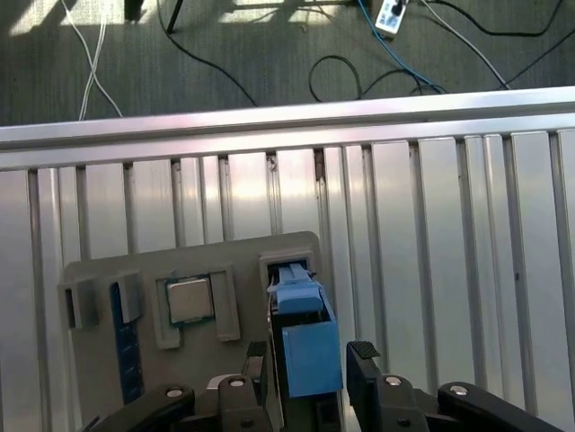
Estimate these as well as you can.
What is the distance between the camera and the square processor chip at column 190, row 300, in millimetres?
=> Estimated at 274 mm.
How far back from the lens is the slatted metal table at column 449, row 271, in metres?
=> About 0.296 m.
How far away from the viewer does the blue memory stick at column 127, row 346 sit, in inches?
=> Somewhere near 10.5 in.
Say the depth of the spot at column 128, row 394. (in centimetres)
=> It's roughly 26.1 cm from the lens.
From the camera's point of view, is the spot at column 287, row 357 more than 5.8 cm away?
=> Yes.
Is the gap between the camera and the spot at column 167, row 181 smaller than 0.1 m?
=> No.
